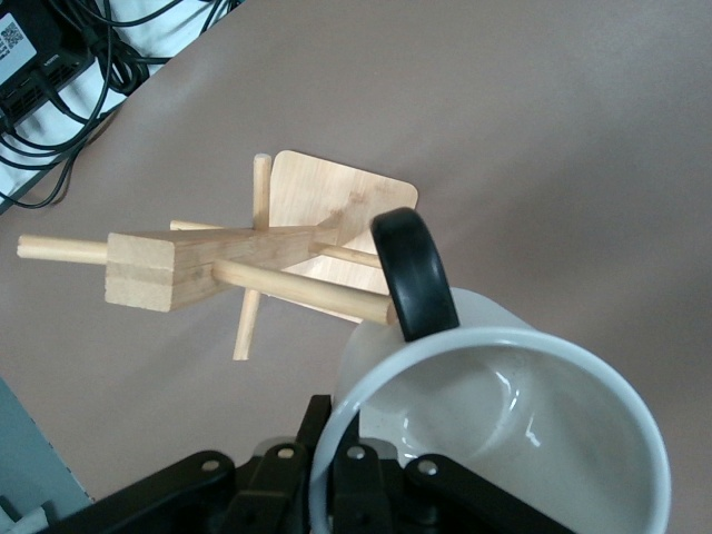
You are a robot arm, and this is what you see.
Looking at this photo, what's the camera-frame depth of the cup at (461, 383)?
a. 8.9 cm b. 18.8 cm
b
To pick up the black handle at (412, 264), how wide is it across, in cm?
1.6 cm
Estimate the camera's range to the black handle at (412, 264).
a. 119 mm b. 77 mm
a
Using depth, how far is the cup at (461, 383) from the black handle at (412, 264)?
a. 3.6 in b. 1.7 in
a
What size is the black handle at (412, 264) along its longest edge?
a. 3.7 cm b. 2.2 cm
a
